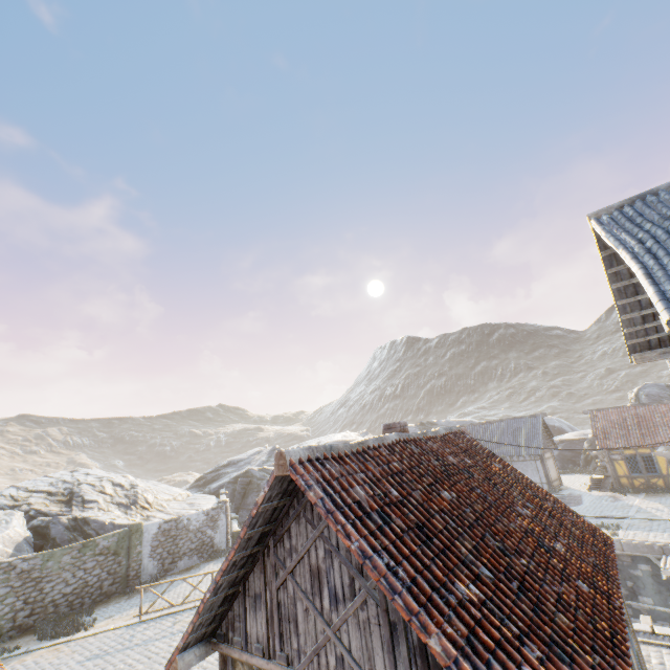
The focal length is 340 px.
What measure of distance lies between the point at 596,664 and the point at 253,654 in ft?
15.2

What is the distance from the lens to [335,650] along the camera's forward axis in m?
4.44

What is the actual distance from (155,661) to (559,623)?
1326cm

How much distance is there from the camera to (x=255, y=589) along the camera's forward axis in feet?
17.9

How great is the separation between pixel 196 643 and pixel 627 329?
432 inches

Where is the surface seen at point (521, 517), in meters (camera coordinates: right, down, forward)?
(3.71, 3.63, 6.65)

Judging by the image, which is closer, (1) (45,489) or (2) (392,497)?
(2) (392,497)

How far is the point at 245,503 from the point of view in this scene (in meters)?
32.5

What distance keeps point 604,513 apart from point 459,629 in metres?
23.4

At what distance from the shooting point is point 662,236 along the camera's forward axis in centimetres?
573

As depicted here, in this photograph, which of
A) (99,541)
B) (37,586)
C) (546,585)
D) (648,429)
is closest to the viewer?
(546,585)

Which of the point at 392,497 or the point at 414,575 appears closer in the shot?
the point at 414,575

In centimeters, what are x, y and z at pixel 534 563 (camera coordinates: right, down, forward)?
(312, 357, 523)

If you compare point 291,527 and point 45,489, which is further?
point 45,489

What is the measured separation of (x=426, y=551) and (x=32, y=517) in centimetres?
2772

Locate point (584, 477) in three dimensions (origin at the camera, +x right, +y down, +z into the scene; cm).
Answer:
(2292, 1312, 3075)

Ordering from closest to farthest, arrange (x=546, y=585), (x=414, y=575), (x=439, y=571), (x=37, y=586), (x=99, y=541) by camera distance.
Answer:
(x=414, y=575) → (x=439, y=571) → (x=546, y=585) → (x=37, y=586) → (x=99, y=541)

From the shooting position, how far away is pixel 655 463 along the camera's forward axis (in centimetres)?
2320

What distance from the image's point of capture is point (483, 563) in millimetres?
4641

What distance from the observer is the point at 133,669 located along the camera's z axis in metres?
10.8

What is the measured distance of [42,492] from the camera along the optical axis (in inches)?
948

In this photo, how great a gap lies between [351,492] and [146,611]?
1600 centimetres

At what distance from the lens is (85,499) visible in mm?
23891
